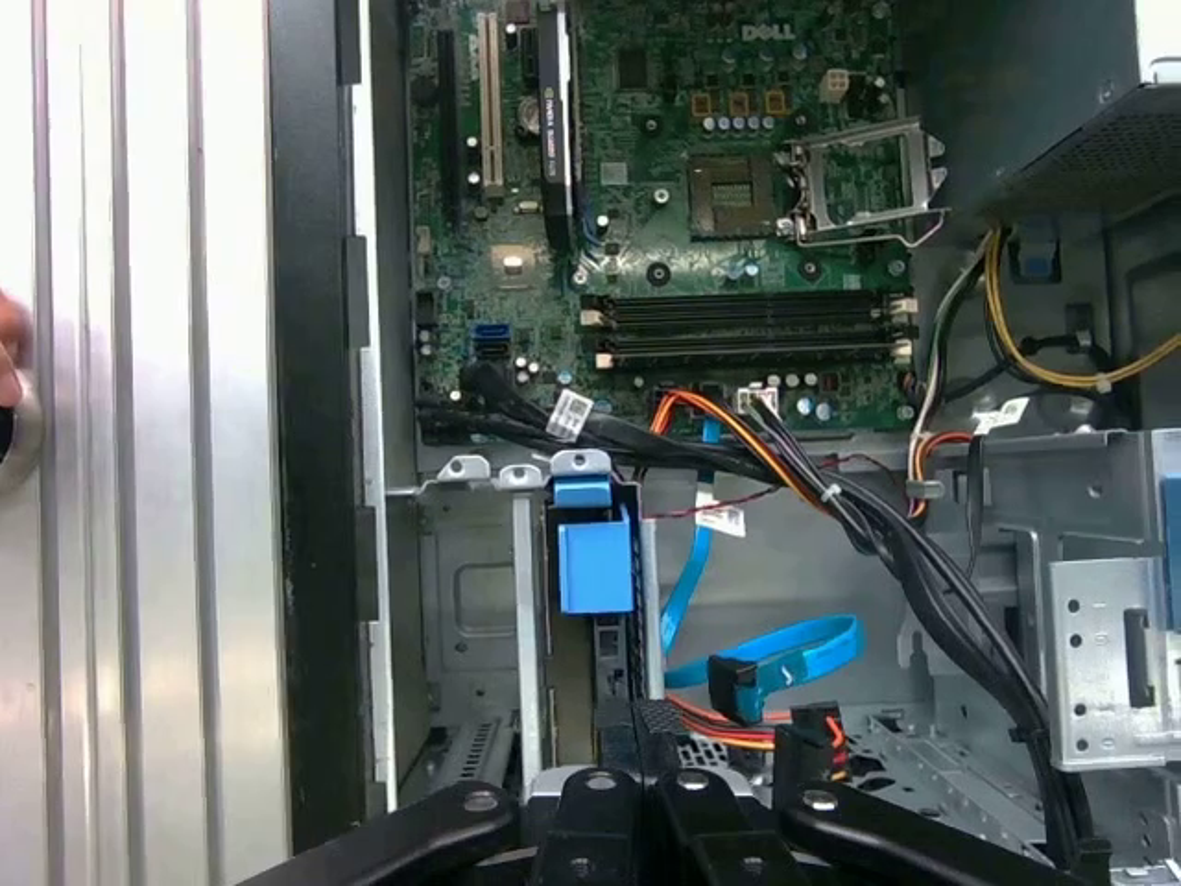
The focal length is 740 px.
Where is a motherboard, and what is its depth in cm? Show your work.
Location: (617, 211)
Opposite edges: (414, 215), (890, 215)
Apparent span = 890 - 414 = 476 px
Physical span: about 22.7 cm
Distance from the camera = focal length * physical span / apparent span = 740 * 22.7 / 476 = 35.3 cm
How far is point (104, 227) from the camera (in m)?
0.38
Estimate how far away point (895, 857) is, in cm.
9.8
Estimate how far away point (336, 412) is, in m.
0.20
